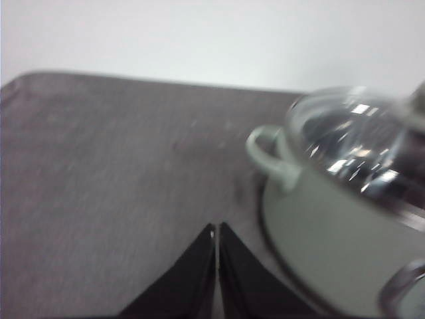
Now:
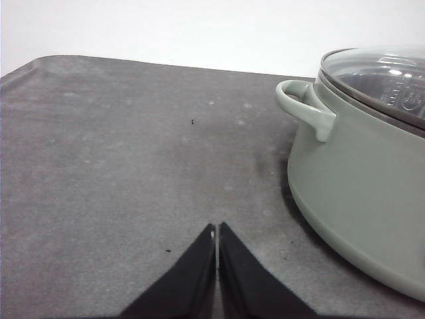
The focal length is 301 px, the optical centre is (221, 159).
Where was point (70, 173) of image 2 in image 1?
[56, 208]
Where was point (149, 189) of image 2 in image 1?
[132, 222]
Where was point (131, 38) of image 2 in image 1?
[114, 55]
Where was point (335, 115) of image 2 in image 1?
[299, 170]
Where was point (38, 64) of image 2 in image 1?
[20, 84]
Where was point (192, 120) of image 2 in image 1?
[174, 144]
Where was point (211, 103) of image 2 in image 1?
[193, 124]
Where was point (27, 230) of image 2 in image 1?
[17, 271]
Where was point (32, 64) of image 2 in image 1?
[15, 83]
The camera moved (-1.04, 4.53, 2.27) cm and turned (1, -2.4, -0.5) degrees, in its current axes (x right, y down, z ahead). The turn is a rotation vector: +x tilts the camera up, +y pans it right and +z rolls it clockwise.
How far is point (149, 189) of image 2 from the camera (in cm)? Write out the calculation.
Match in image 1: (132, 222)
Lens distortion: small
Corrected for the turn = (132, 222) rotated by (-1, 2.4, 0.5) degrees = (145, 226)
Disparity in y = 226 − 189 = 37 px
Pixels from centre = 226 − 159 = 67 px
Depth = (focal length × move down − pixels from centre × move ahead) / disparity = (301 × 4.53 − 67 × 2.27) / 37 = (1363.53 − 152.09) / 37 = 1211.44 / 37 = 32.7 cm
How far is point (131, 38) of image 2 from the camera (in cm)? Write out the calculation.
Match in image 1: (114, 55)
Lens distortion: small
Corrected for the turn = (114, 55) rotated by (-1, 2.4, 0.5) degrees = (129, 61)
Disparity in y = 61 − 38 = 23 px
Pixels from centre = 61 − 159 = -98 px
Depth = (focal length × move down − pixels from centre × move ahead) / disparity = (301 × 4.53 − (-98) × 2.27) / 23 = (1363.53 − (-222.46)) / 23 = 1585.99 / 23 = 69.0 cm
